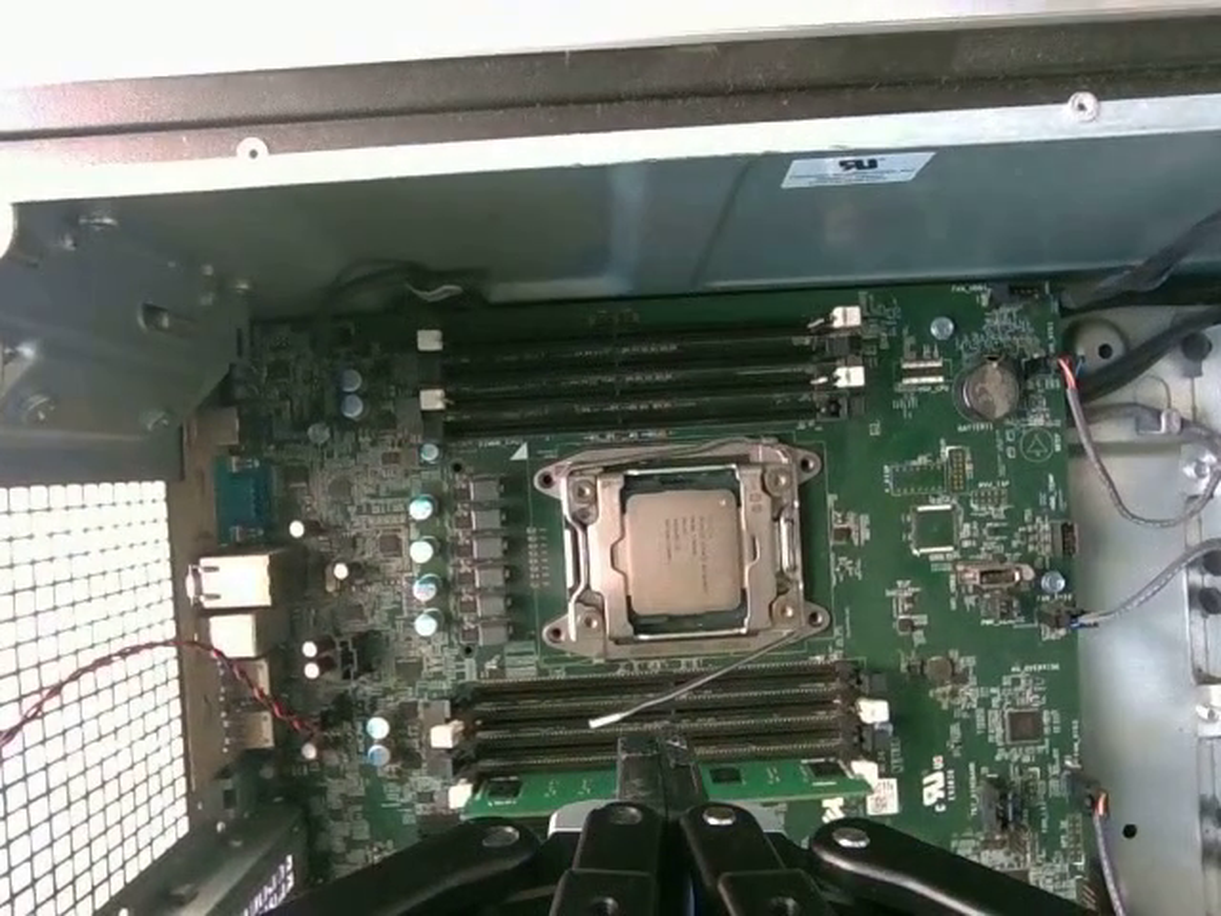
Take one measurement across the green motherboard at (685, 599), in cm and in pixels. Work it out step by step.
Real span ≈ 28.3 cm
Edges: (292, 612), (1072, 588)
Span in the image = √((1072 − 292)² + (612 − 588)²) = 780 px
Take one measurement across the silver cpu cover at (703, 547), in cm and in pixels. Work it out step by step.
Real span ≈ 8.3 cm
Edges: (566, 556), (800, 541)
Span in the image = √((800 − 566)² + (556 − 541)²) = 234 px
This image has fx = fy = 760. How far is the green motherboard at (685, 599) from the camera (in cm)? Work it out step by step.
Distance = focal length × real span / span in the image = 760 × 28.3 / 780 = 27.6 cm
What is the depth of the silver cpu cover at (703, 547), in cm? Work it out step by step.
Distance = focal length × real span / span in the image = 760 × 8.3 / 234 = 27.0 cm
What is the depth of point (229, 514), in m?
0.263
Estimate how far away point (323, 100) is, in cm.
12.3
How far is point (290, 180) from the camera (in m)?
0.124
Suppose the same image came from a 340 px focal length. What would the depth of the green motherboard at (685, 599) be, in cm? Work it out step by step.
Distance = focal length × real span / span in the image = 340 × 28.3 / 780 = 12.3 cm
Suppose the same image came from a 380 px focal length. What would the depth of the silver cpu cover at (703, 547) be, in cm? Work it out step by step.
Distance = focal length × real span / span in the image = 380 × 8.3 / 234 = 13.5 cm
